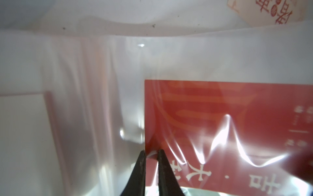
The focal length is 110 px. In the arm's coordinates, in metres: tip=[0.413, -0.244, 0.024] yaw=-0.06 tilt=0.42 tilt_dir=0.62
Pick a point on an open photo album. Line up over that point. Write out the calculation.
Open photo album: at (94, 88)
Spot straight below the gripper: (152, 154)
Offset right in the picture ≈ -0.041 m
Offset up in the picture ≈ 0.058 m
Picture right, in the arm's axes = (cos(yaw), sin(yaw)) = (cos(-0.06), sin(-0.06)) = (0.998, -0.060)
Picture up, in the arm's axes = (-sin(yaw), cos(yaw)) = (0.060, 0.998)
Move = offset right * picture right + offset up * picture up = -0.041 * (0.998, -0.060) + 0.058 * (0.060, 0.998) = (-0.037, 0.060) m
Target = tip + move = (0.413, -0.244) + (-0.037, 0.060) = (0.376, -0.184) m
Distance to move = sqrt((-0.037)^2 + 0.060^2) = 0.070 m
Lined up to begin with (within 0.02 m)? 0.070 >= 0.02, so no
